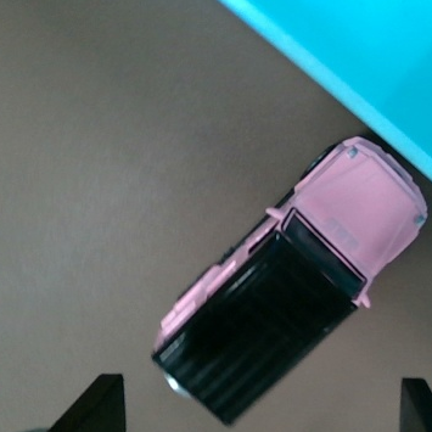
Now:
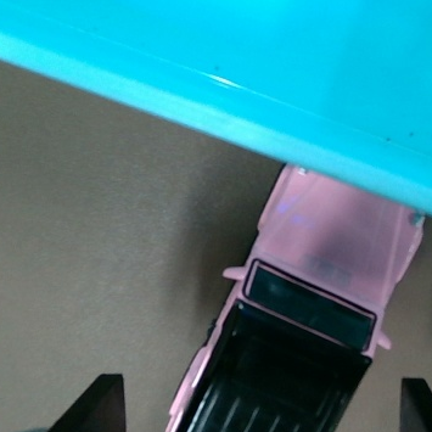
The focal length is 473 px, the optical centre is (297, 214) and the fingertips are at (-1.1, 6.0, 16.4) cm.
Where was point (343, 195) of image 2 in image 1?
[375, 183]
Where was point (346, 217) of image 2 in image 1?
[371, 200]
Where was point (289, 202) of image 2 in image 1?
[332, 174]
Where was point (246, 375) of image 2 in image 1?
[263, 287]
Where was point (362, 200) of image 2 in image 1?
[388, 191]
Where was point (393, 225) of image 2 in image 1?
[401, 219]
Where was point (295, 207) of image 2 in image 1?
[335, 180]
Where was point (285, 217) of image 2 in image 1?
[325, 184]
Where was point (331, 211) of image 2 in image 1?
[362, 192]
